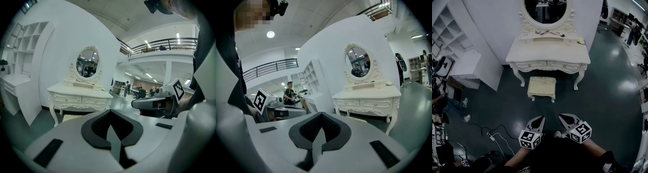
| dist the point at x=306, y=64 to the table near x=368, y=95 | 2.51 metres |
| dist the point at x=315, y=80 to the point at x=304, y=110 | 1.52 metres |
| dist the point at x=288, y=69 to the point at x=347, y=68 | 3.46 metres |
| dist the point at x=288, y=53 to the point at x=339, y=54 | 4.14 metres |
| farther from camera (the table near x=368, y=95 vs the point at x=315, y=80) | The point at x=315, y=80 |
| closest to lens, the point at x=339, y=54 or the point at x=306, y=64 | The point at x=339, y=54 |
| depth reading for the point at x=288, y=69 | 2.87 metres |
